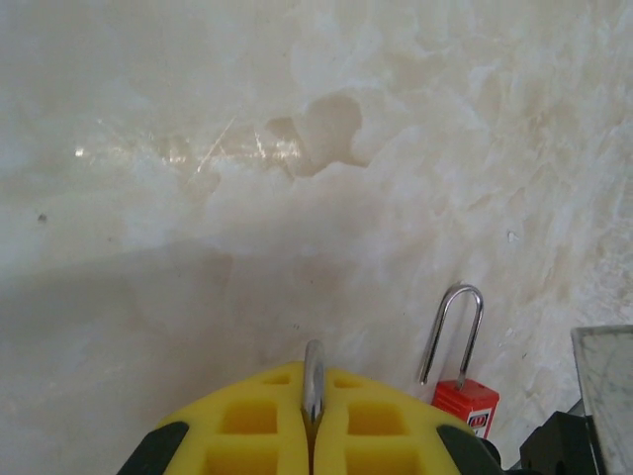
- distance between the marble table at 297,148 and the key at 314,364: 75 mm
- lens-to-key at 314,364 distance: 83 mm
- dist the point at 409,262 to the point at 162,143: 121 mm
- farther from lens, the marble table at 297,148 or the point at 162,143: The marble table at 297,148
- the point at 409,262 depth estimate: 181 mm
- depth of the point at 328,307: 156 mm
